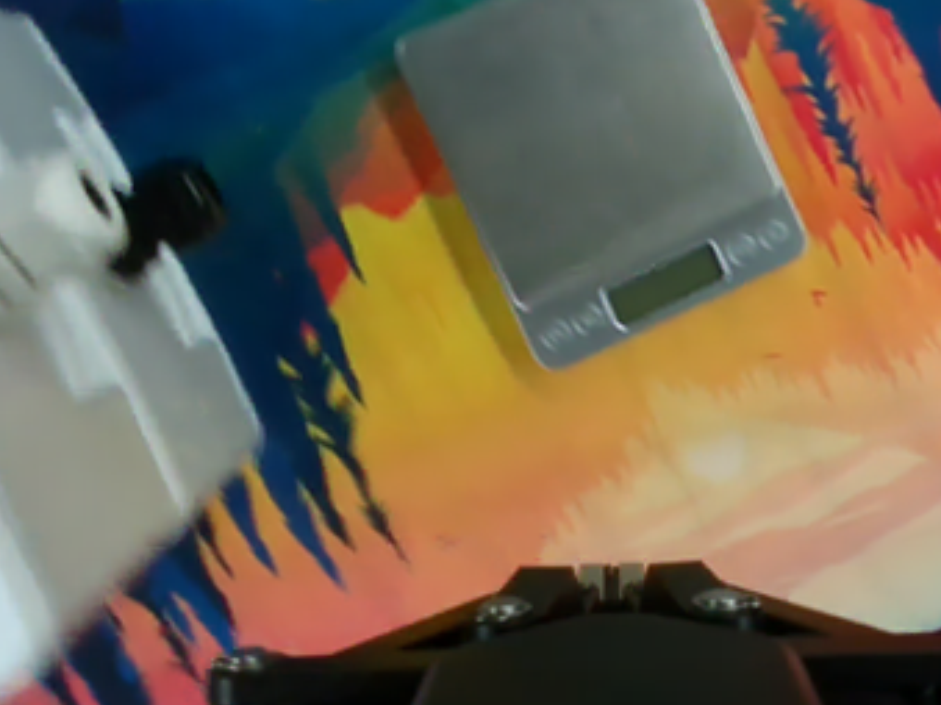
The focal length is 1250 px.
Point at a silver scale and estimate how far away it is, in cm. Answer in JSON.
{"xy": [575, 84], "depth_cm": 39.5}
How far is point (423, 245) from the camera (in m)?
0.407
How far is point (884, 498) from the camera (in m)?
0.421
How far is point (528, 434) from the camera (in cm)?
41.3
